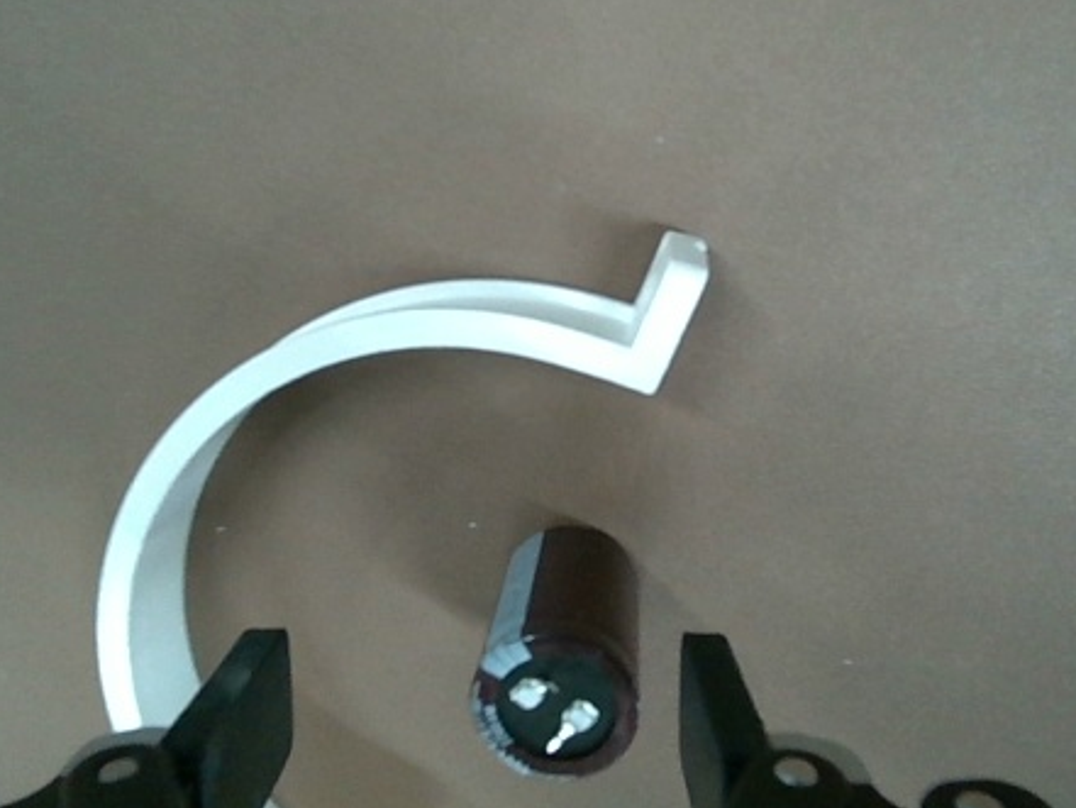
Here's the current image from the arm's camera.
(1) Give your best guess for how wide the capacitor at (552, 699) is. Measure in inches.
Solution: 1.0 in
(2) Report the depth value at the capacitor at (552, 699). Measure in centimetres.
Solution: 15.5 cm
